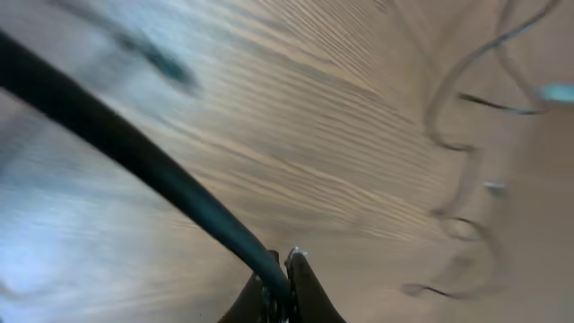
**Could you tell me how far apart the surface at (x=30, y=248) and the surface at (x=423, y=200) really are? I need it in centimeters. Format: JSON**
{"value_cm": 55.6}

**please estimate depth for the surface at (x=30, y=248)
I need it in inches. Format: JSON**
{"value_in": 8.7}

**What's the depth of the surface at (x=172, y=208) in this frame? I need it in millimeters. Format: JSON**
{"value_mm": 273}

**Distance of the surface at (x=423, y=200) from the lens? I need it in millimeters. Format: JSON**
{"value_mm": 545}

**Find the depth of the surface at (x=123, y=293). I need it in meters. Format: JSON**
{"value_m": 0.273}

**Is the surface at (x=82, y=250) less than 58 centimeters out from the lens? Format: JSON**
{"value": true}

